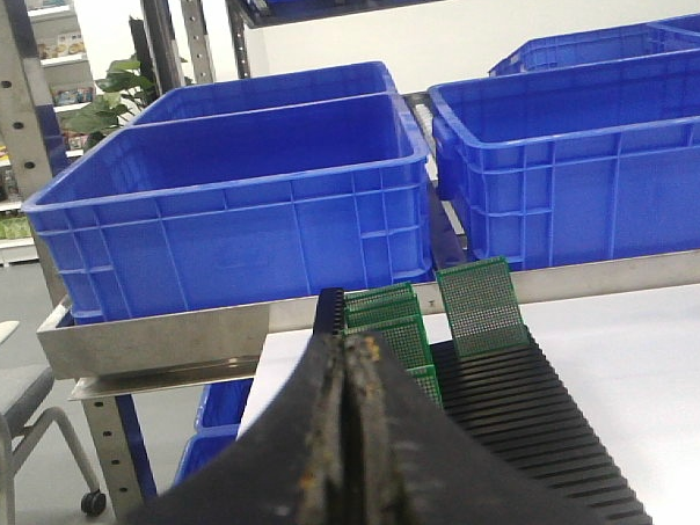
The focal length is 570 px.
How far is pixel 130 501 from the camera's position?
0.888 metres

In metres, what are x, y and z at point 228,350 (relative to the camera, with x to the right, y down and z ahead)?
(-0.141, 0.102, 0.664)

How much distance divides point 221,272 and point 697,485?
463 millimetres

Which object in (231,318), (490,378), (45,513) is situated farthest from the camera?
(45,513)

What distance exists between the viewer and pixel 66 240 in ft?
1.971

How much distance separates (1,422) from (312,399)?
1.405 meters

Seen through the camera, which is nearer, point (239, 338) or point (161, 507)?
point (161, 507)

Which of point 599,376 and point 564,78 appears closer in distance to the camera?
point 599,376

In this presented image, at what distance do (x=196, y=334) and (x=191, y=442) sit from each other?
44.2 cm

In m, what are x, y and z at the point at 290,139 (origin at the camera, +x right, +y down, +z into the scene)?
(-0.093, -0.190, 0.873)

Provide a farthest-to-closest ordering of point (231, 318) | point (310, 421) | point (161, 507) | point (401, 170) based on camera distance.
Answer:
point (231, 318)
point (401, 170)
point (310, 421)
point (161, 507)

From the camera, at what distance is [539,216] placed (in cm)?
60.4

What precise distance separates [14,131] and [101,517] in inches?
44.80

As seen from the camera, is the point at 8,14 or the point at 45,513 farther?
the point at 45,513

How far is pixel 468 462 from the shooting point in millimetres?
72

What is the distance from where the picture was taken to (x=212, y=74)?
5.364ft

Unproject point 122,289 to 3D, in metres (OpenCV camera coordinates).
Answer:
(-0.252, 0.029, 0.631)

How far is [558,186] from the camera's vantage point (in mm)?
587

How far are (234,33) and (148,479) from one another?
175.2cm

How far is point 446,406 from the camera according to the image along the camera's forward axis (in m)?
0.418

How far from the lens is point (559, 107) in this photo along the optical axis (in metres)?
0.843

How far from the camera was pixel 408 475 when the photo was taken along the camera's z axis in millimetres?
68

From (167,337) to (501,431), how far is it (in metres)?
0.414
